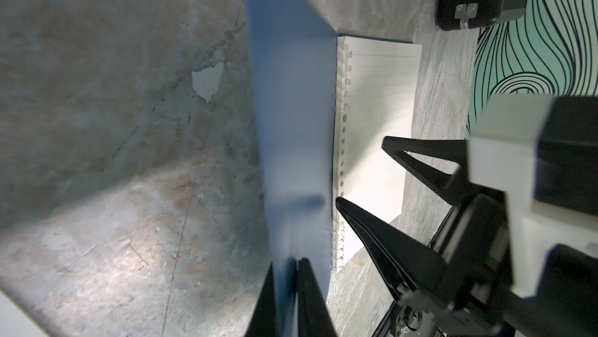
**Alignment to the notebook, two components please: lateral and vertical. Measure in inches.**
The sideways and vertical offset from the gripper's axis to the notebook is 3.2 inches to the right and 1.8 inches up.

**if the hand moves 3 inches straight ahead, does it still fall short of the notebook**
yes

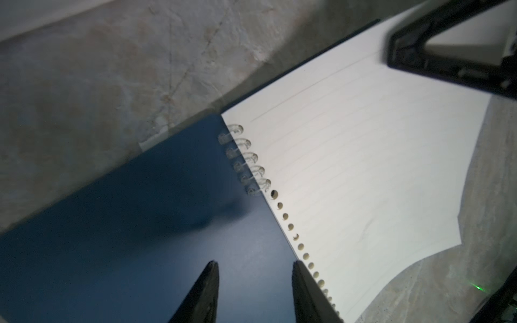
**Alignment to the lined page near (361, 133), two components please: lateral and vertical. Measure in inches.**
The sideways and vertical offset from the gripper's axis to the lined page is 3.2 inches to the right and 1.8 inches up.

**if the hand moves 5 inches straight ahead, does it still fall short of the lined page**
no

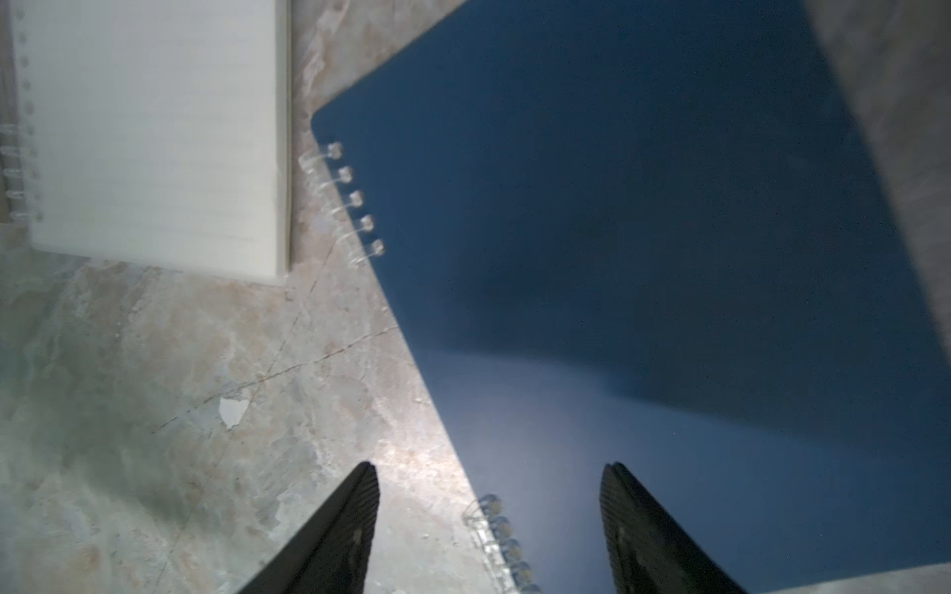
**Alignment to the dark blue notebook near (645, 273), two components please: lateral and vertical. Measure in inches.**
The sideways and vertical offset from the gripper's axis to the dark blue notebook near (645, 273) is 2.2 inches to the right and 1.7 inches up.

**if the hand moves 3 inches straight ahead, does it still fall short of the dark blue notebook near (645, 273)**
no

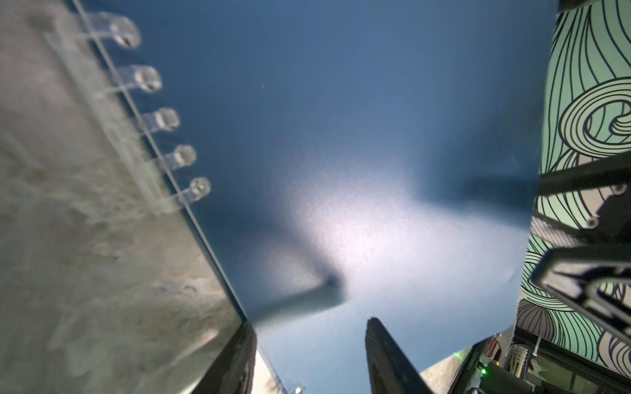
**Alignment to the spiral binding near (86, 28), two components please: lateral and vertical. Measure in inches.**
The sideways and vertical offset from the gripper's axis to the spiral binding near (86, 28) is 2.2 inches to the left and 3.9 inches up.

